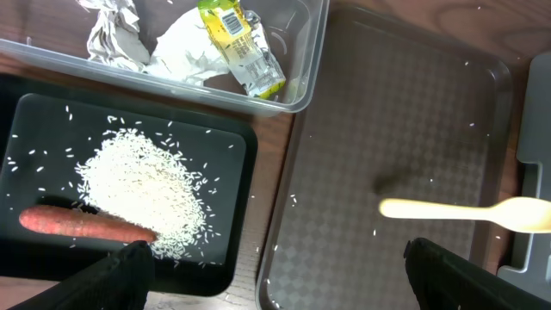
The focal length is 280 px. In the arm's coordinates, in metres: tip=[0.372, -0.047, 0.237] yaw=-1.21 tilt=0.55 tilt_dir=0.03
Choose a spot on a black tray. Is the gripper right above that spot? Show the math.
Black tray: pixel (39, 257)
Where the gripper would land: (237, 194)
Error right in the image ≈ -0.209 m
Error up in the image ≈ -0.066 m
Image right, in the arm's axes = (cos(yaw), sin(yaw)) = (cos(-1.21), sin(-1.21)) = (0.353, -0.936)
Image up, in the arm's axes = (-sin(yaw), cos(yaw)) = (0.936, 0.353)
Move = error right · image right + error up · image up = -0.209 · (0.353, -0.936) + (-0.066) · (0.936, 0.353) = (-0.136, 0.172) m
New position = tip + move = (0.372, -0.047) + (-0.136, 0.172) = (0.236, 0.125) m
Distance to move = √((-0.136)² + 0.172²) = 0.219 m
Lined up (within 0.02 m)? 0.219 ≥ 0.02, so no
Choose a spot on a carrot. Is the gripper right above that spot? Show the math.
Carrot: pixel (50, 220)
Where the gripper would land: (237, 194)
Error right in the image ≈ -0.189 m
Error up in the image ≈ -0.023 m
Image right, in the arm's axes = (cos(yaw), sin(yaw)) = (cos(-1.21), sin(-1.21)) = (0.353, -0.936)
Image up, in the arm's axes = (-sin(yaw), cos(yaw)) = (0.936, 0.353)
Move = error right · image right + error up · image up = -0.189 · (0.353, -0.936) + (-0.023) · (0.936, 0.353) = (-0.088, 0.169) m
New position = tip + move = (0.372, -0.047) + (-0.088, 0.169) = (0.284, 0.122) m
Distance to move = √((-0.088)² + 0.169²) = 0.191 m
Lined up (within 0.02 m)? 0.191 ≥ 0.02, so no
